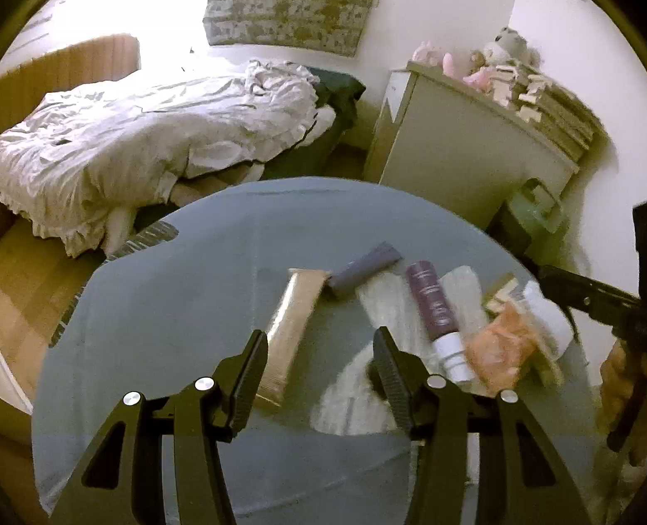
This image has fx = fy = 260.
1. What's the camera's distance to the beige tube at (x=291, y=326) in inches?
5.9 in from the camera.
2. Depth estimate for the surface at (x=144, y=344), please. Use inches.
That's 4.9 in.
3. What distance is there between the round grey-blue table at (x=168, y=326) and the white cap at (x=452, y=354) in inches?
About 7.7 in.
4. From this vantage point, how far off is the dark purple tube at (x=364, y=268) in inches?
About 8.4 in.
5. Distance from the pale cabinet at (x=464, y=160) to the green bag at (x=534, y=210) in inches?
I'd say 9.2 in.
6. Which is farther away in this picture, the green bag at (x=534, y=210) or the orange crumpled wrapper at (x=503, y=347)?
Looks like the green bag.
